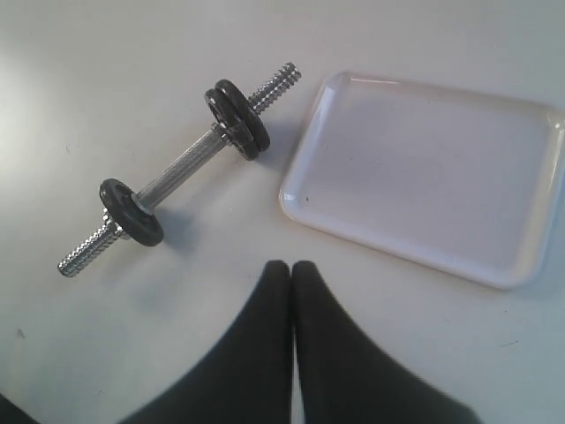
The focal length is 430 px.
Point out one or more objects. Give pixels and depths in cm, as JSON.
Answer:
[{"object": "tray", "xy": [425, 168], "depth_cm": 49.1}]

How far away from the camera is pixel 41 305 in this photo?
0.565 meters

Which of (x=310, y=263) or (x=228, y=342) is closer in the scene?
(x=228, y=342)

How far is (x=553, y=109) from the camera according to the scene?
18.71 inches

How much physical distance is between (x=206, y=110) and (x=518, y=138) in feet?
1.279

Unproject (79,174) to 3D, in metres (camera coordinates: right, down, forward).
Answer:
(-0.291, -0.025, 0.631)

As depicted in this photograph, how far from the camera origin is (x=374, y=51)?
22.39 inches

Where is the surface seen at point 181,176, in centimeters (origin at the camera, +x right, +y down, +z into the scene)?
(-11.9, -1.8, 51.5)

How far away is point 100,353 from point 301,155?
33.4 centimetres

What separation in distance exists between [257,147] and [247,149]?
1.3 centimetres

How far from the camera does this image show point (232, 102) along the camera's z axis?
1.528ft

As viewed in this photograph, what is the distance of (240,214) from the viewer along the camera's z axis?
533mm

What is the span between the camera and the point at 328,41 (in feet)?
1.955

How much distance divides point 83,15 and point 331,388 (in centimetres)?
85.3

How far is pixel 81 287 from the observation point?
0.557 meters

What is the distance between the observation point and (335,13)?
0.611 metres
